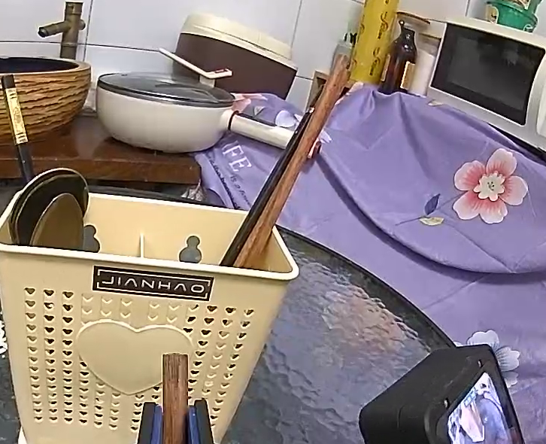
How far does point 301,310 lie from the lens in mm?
493

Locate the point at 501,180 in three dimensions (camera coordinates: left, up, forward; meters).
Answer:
(-0.454, 0.096, 0.834)

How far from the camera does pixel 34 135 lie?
78.0 centimetres

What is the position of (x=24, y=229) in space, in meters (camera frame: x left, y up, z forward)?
(0.119, -0.001, 0.200)

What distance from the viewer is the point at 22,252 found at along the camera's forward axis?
0.174 metres

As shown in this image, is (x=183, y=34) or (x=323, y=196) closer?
(x=323, y=196)

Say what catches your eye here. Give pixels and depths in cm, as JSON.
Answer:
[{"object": "white pan", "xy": [171, 106], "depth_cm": 81.4}, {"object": "cream perforated utensil holder", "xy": [137, 328], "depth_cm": 20.5}, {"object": "purple flowered cloth", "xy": [517, 256], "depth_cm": 74.0}, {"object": "microwave", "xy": [509, 80], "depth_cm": 92.3}]

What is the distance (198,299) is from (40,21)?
44.05 inches

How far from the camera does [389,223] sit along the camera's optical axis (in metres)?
0.877

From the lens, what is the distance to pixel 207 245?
0.270 m

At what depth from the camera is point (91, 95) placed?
1.052 m

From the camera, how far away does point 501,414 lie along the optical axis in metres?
0.171

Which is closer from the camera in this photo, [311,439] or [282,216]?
[311,439]

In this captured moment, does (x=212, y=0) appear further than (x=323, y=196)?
Yes

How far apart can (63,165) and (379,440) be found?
0.751 metres

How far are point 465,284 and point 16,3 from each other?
3.924ft

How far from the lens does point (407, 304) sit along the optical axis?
576 millimetres

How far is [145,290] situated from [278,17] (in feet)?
4.203
